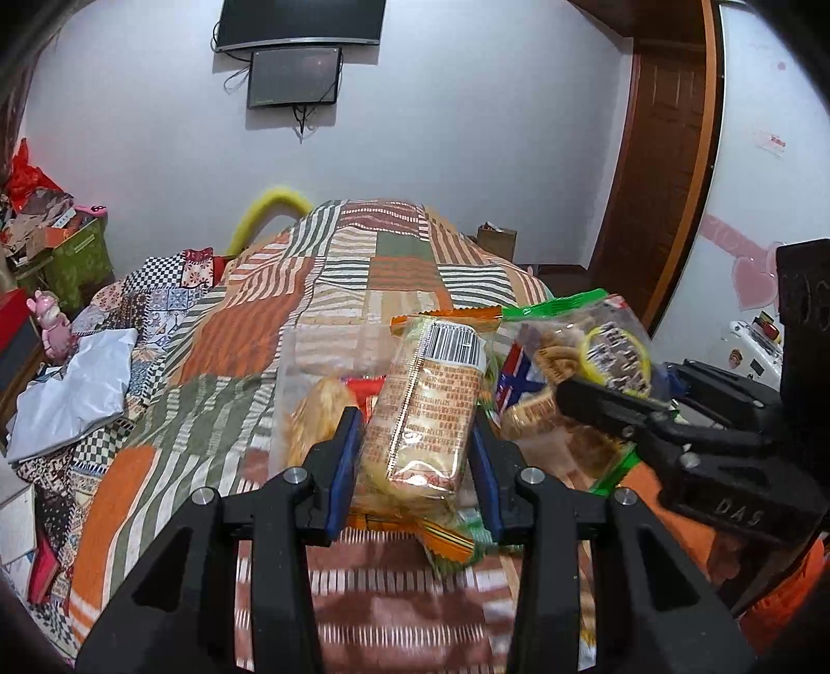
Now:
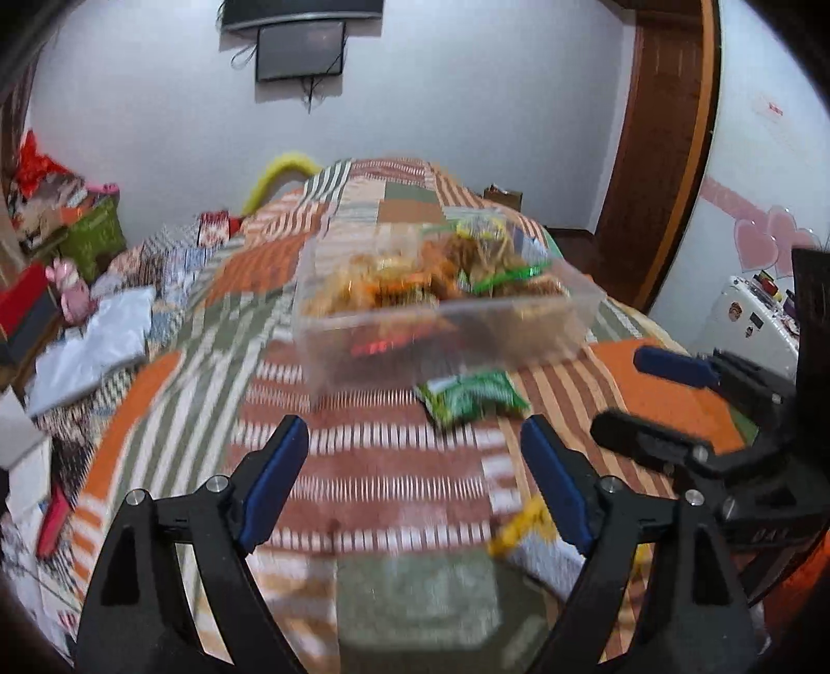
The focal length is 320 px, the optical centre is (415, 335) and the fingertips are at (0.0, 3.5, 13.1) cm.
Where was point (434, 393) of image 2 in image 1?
[434, 535]
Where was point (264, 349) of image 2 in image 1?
[243, 460]
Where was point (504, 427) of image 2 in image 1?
[506, 566]
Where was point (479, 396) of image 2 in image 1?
[483, 543]
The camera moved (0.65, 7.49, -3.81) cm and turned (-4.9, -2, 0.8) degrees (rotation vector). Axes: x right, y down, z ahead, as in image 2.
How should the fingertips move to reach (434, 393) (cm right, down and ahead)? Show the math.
Same point in image 1: (434, 535)
Lens distortion: too large to triangulate
Estimated depth ~ 22.9 cm
Right of the camera = (x - centre x) * depth / focal length = (434 - 415) * 22.9 / 320 = 1.4 cm
Down from the camera = (y - centre y) * depth / focal length = (393 - 335) * 22.9 / 320 = 4.2 cm
From the fingertips = (right, down, depth) - fingertips = (1.4, 4.2, 22.9) - (0.0, 3.5, 13.1) = (1.4, 0.7, 9.8) cm
Between the fingers? no
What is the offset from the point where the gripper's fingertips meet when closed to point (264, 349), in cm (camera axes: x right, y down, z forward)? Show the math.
Same point in image 1: (243, 460)
Lens distortion: too large to triangulate
Estimated depth ~ 27.6 cm
Right of the camera ~ -14.2 cm
Down from the camera ~ 1.4 cm
From the fingertips = (right, down, depth) - fingertips = (-14.2, 1.4, 27.6) - (0.0, 3.5, 13.1) = (-14.2, -2.1, 14.5) cm
Between the fingers? no
